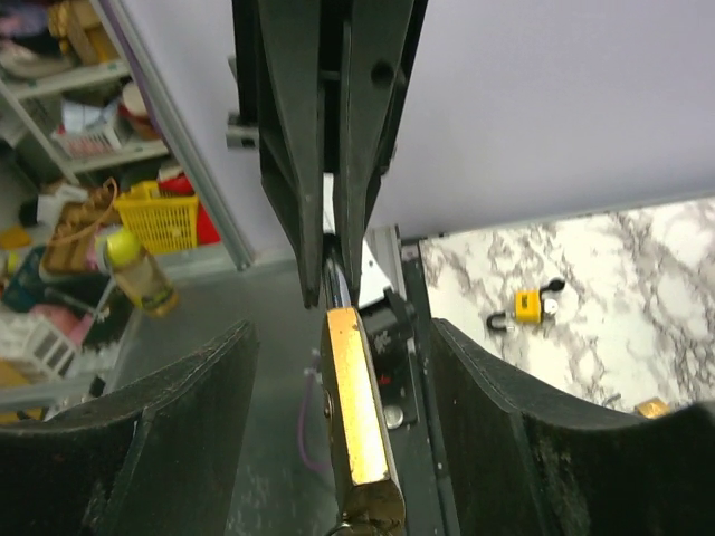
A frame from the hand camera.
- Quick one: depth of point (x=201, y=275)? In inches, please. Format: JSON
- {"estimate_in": 33.1}
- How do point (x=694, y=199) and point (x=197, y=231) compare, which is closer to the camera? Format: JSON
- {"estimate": "point (x=694, y=199)"}
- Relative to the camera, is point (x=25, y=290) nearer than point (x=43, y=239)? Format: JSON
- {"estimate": true}
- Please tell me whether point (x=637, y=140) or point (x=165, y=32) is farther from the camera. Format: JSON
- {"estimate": "point (x=637, y=140)"}
